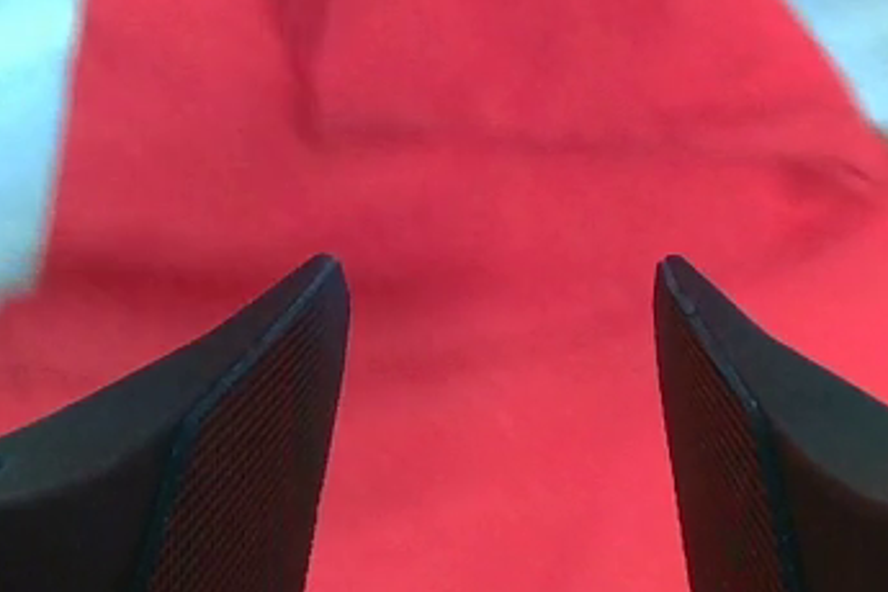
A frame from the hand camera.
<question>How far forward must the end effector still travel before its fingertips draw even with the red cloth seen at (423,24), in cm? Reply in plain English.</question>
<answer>Looking down the gripper's axis, the fingertips are behind the red cloth seen at (423,24) by 6.5 cm.</answer>
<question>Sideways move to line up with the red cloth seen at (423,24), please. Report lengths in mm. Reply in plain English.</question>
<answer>For the fingers to line up with the red cloth seen at (423,24), the hand should shift 16 mm to the left.</answer>
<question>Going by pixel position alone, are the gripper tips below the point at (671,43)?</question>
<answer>Yes.</answer>
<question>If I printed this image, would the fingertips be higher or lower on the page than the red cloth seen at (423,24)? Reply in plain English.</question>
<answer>In the image, the fingertips appear lower than the red cloth seen at (423,24).</answer>
